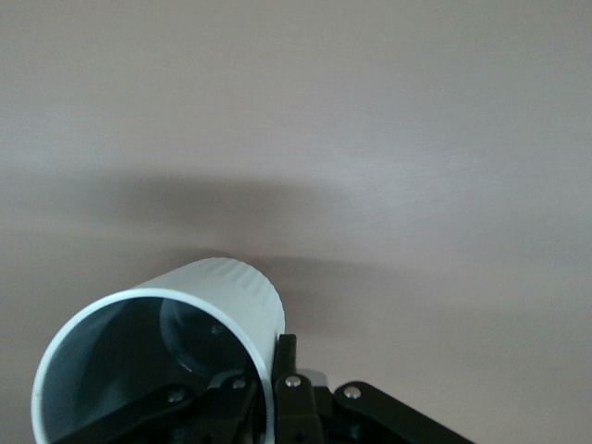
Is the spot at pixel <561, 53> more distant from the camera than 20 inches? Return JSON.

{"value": false}

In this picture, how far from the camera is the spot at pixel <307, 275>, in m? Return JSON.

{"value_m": 0.241}

